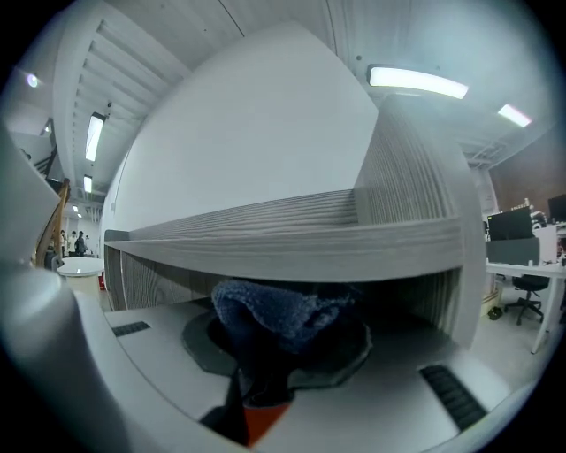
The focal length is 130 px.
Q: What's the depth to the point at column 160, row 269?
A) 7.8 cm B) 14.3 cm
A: B
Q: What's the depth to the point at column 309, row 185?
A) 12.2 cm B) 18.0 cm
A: B
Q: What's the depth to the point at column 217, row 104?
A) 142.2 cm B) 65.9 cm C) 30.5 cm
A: C
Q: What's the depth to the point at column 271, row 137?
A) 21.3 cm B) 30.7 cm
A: A
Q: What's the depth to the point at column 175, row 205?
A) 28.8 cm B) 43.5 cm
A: A
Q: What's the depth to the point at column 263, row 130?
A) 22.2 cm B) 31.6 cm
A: A
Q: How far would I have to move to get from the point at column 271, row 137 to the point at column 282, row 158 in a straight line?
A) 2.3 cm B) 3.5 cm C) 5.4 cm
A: C
